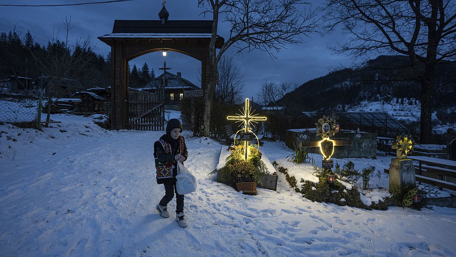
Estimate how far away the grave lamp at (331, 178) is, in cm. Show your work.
Opposite edges: (330, 171), (332, 185)
Physical size: about 30.7 cm
Size in the image = sqrt((332 - 330)^2 + (185 - 171)^2) = 14 px
Focal length: about 220 px
Distance from the camera = focal length * physical size / size in the image = 220 * 30.7 / 14 = 482.4 cm
